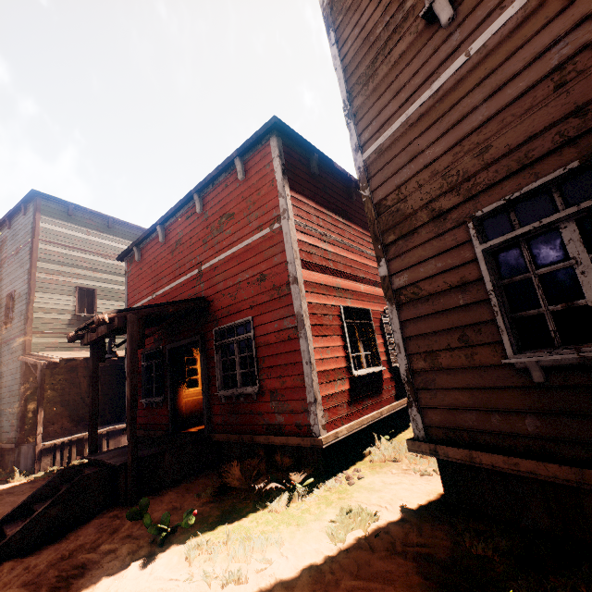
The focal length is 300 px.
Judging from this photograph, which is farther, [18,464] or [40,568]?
[18,464]

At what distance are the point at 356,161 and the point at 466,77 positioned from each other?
5.60 feet

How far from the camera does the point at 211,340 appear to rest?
715 cm

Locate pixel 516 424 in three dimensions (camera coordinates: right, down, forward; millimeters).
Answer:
(2053, 1192, 2754)

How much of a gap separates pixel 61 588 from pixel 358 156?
648 cm

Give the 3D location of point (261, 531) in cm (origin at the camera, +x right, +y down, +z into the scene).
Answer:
(-42, 285, 358)

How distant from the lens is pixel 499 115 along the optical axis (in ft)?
9.43

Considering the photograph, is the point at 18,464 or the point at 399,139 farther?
the point at 18,464

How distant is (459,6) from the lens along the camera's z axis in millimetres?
3215

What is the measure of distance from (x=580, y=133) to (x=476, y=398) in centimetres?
248

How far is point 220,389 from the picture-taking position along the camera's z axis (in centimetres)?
674

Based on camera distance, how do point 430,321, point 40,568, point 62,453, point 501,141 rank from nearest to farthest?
point 501,141 < point 430,321 < point 40,568 < point 62,453

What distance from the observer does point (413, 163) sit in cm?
374

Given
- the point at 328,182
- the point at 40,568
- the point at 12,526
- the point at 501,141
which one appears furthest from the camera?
the point at 328,182

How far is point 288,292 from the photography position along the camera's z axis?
5.64 meters

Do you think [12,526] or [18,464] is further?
[18,464]

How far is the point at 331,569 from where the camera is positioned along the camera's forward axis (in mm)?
2748

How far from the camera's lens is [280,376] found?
18.3 ft

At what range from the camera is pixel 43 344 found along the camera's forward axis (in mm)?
11875

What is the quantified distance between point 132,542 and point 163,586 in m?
1.32

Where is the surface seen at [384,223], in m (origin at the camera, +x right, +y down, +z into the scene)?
(1.23, -1.01, 4.13)

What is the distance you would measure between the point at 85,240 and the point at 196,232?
974 centimetres

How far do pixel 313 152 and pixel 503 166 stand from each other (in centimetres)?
500
